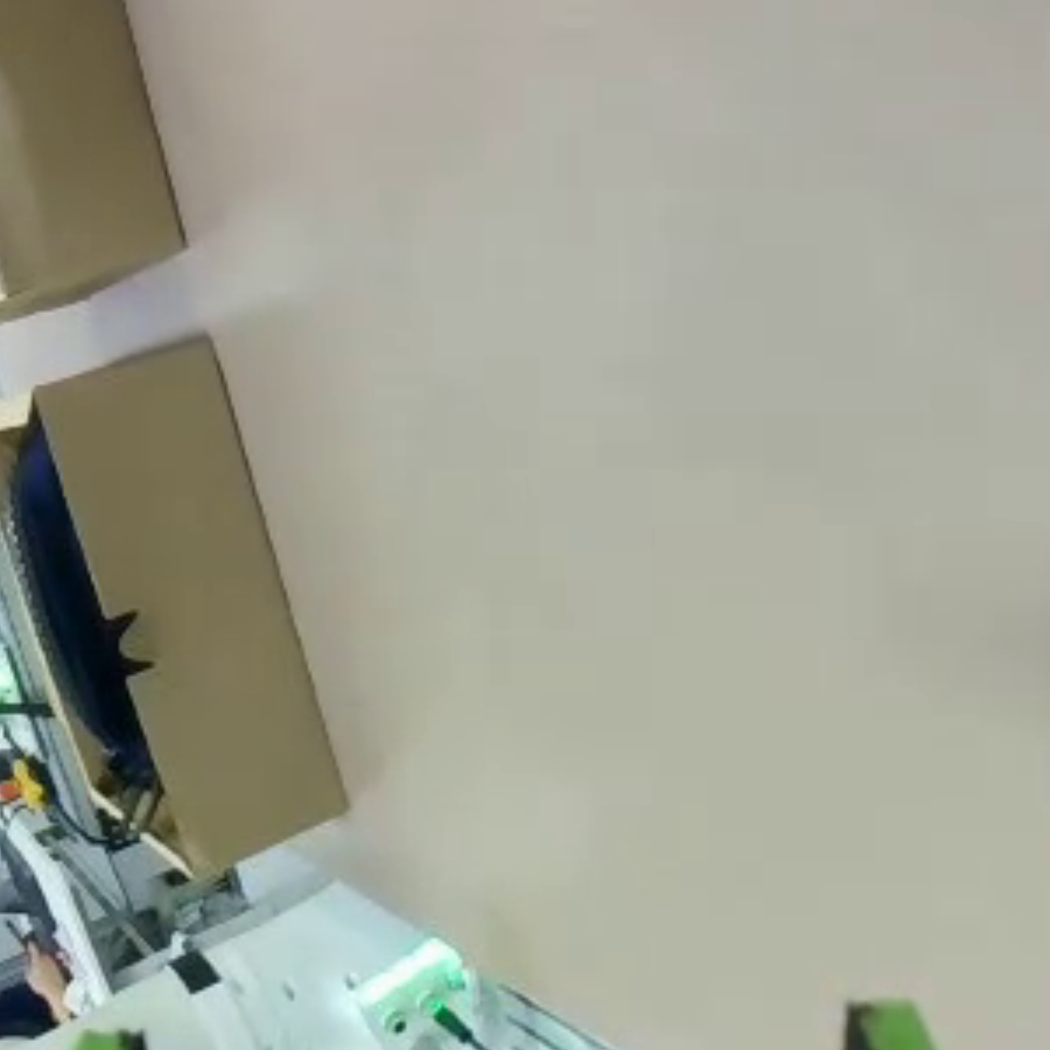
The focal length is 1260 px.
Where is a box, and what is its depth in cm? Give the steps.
Position in the image: (159, 484)
Opposite edges: (82, 377), (230, 866)
Apparent size = sqrt((230 - 82)^2 + (866 - 377)^2) = 511 px
Real size ≈ 23.5 cm
Distance = focal length * real size / apparent size = 1260 * 23.5 / 511 = 57.9 cm
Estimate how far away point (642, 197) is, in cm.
29.1
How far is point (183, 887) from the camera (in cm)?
270.5
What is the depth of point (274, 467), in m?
0.541
